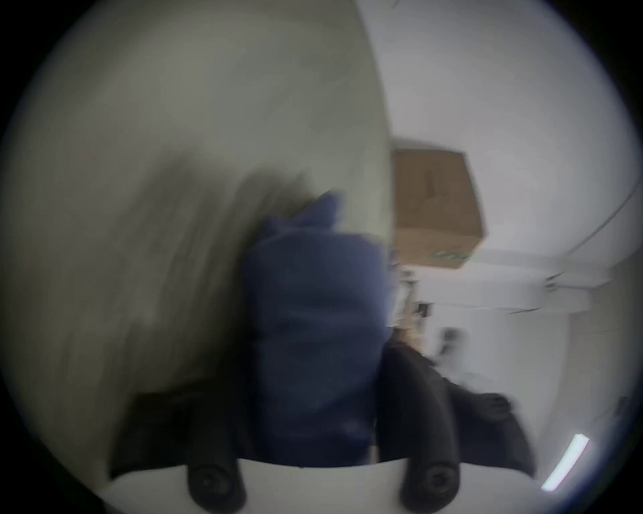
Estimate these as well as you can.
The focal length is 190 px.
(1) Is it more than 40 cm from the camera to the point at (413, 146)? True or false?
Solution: true
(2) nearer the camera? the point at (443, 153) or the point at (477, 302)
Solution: the point at (443, 153)
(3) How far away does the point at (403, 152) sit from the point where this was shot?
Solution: approximately 100.9 cm
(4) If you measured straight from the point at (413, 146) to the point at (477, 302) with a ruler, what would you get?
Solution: approximately 272.7 cm
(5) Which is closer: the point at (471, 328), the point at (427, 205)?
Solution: the point at (427, 205)
